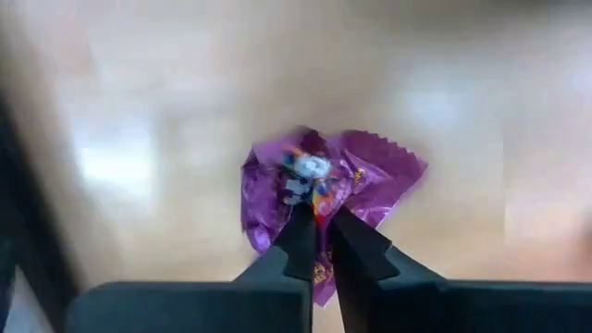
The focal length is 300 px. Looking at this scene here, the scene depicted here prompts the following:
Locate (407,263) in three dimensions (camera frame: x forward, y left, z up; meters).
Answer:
(0.066, -0.024, -0.021)

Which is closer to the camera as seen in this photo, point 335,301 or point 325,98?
point 325,98

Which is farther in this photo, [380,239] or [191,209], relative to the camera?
[191,209]

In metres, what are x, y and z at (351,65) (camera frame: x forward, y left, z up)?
(0.112, -0.020, 0.039)

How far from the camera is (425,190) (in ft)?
0.417

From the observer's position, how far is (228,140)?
0.383ft

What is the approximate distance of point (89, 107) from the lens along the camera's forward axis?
4.35 inches

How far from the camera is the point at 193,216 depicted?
4.91 inches

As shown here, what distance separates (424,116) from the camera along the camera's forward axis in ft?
0.389

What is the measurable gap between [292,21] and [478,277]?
0.459ft

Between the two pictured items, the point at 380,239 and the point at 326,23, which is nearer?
the point at 380,239

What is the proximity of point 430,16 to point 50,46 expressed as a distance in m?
0.136

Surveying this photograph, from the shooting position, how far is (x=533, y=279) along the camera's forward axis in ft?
0.468

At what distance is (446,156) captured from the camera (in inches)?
4.87

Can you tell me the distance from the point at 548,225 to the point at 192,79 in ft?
0.543

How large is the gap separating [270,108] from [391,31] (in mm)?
53

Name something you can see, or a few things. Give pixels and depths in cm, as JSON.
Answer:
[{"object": "purple candy packet", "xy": [360, 185], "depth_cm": 11.2}]

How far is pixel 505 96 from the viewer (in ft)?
0.388
